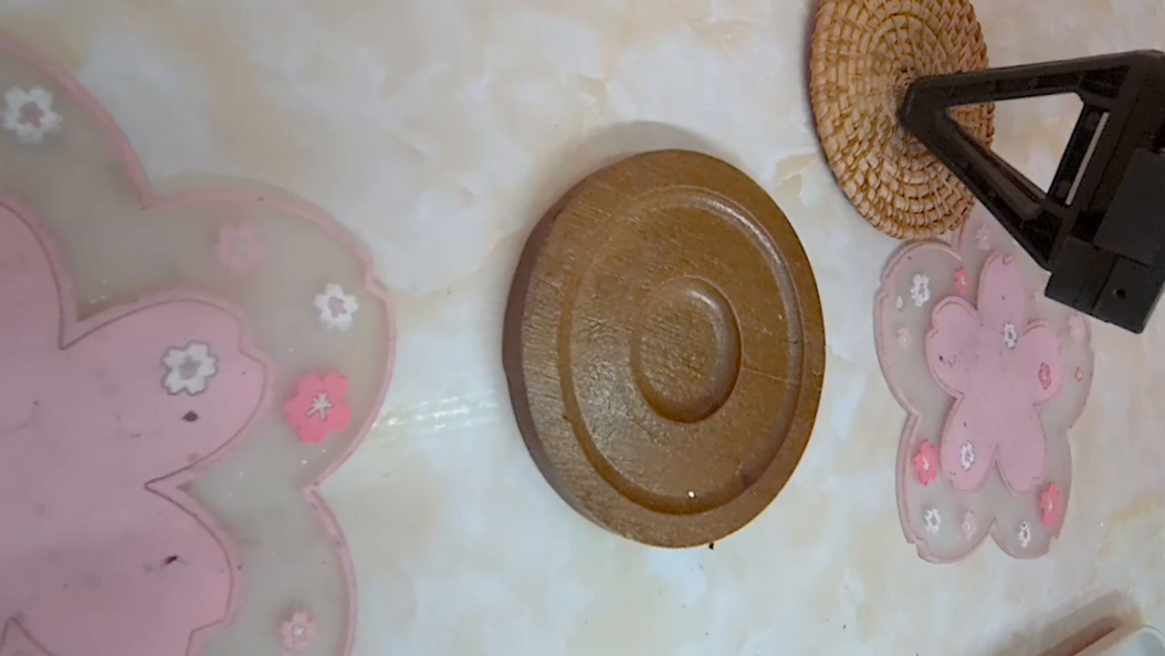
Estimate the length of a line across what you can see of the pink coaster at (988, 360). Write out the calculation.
True size ≈ 13.7 cm
Opposite edges: (966, 219), (1012, 554)
Apparent size = sqrt((1012 - 966)^2 + (554 - 219)^2) = 338 px
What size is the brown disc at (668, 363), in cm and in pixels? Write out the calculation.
True size ≈ 10.7 cm
Opposite edges: (617, 163), (714, 538)
Apparent size = sqrt((714 - 617)^2 + (538 - 163)^2) = 387 px
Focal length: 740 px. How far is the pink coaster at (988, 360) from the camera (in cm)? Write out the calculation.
Distance = focal length * true size / apparent size = 740 * 13.7 / 338 = 30.0 cm
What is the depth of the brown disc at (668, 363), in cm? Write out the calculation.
Distance = focal length * true size / apparent size = 740 * 10.7 / 387 = 20.5 cm
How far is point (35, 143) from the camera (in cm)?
14.5
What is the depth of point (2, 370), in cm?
14.1
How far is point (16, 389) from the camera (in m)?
0.142
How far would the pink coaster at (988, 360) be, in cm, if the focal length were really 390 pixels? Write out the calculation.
Distance = focal length * true size / apparent size = 390 * 13.7 / 338 = 15.8 cm
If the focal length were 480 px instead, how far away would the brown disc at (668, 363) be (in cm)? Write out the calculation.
Distance = focal length * true size / apparent size = 480 * 10.7 / 387 = 13.3 cm
